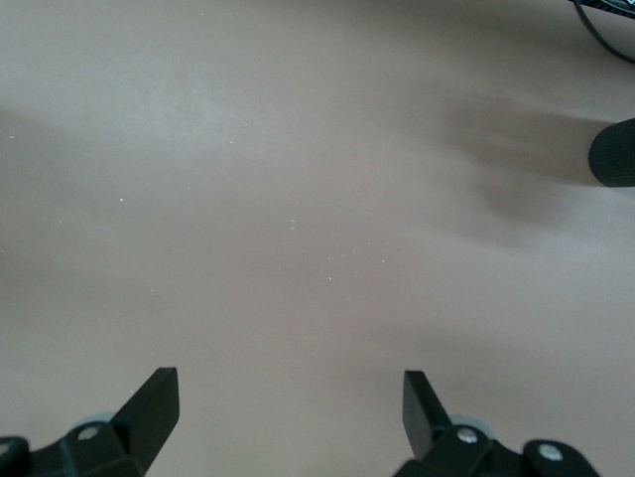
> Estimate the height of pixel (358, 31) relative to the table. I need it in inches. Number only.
0.0
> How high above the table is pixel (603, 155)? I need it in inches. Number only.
1.4
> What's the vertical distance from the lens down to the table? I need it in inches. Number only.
23.2
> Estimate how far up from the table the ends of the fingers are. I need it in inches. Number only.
17.0
